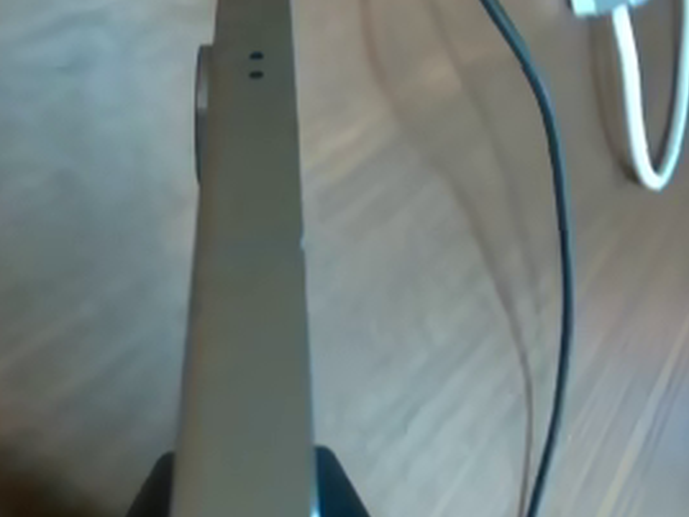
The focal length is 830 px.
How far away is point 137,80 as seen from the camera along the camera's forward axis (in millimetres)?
161

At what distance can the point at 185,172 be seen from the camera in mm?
173

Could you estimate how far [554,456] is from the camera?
35.5cm

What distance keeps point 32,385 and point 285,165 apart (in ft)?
0.256

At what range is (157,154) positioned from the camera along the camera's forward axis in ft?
0.547

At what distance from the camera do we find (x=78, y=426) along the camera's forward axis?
153 millimetres

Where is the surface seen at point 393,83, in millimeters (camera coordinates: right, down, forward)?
(13, -51, 242)

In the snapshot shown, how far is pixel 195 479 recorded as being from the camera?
0.218ft

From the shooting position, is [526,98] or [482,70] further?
[526,98]

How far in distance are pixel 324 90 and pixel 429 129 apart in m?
0.056

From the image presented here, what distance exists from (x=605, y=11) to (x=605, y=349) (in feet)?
0.504

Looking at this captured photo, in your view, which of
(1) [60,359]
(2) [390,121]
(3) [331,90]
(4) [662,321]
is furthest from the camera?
(4) [662,321]

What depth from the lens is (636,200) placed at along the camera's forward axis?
44.3cm

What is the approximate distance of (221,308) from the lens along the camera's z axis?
0.256ft

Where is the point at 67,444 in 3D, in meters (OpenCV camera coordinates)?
(-0.051, 0.034, 0.151)

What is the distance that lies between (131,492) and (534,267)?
208 mm

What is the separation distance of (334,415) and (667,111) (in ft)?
1.133

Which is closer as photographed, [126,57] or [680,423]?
[126,57]

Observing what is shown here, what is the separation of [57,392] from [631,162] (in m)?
0.351

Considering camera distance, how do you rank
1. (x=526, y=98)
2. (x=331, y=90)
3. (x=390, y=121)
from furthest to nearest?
(x=526, y=98)
(x=390, y=121)
(x=331, y=90)

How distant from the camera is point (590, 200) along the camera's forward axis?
1.261 ft

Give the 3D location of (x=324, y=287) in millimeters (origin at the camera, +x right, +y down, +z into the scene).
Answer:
(-6, 7, 217)

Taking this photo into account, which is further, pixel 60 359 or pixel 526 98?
pixel 526 98
